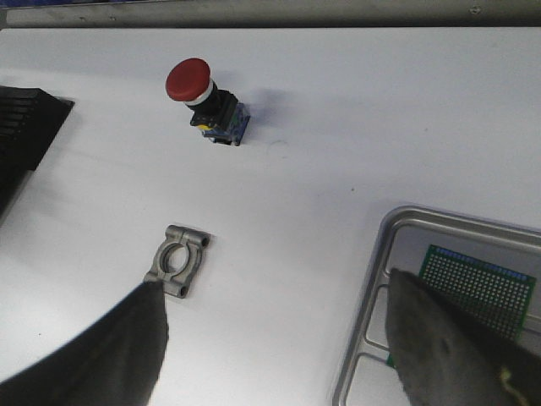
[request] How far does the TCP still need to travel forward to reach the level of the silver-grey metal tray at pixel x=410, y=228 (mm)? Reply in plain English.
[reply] 155 mm in the pointing direction.
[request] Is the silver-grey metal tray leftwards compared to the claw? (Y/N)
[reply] N
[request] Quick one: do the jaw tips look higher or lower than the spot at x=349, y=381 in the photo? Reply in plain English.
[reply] The jaw tips are higher in the photo.
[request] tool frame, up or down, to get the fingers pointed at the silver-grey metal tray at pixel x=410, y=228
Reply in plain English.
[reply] Shift down.
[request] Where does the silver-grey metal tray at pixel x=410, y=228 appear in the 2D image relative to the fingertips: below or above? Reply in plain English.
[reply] The silver-grey metal tray at pixel x=410, y=228 appears above the fingertips in the 2D image.
